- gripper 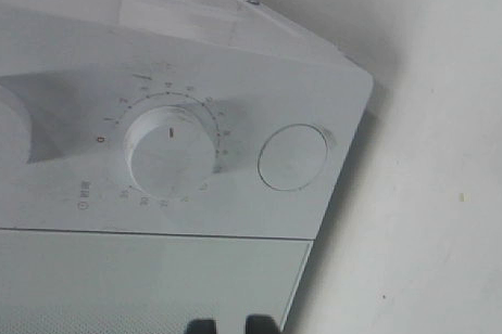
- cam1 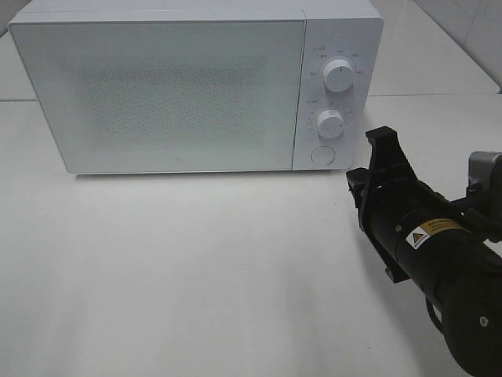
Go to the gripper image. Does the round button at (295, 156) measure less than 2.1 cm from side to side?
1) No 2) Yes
1
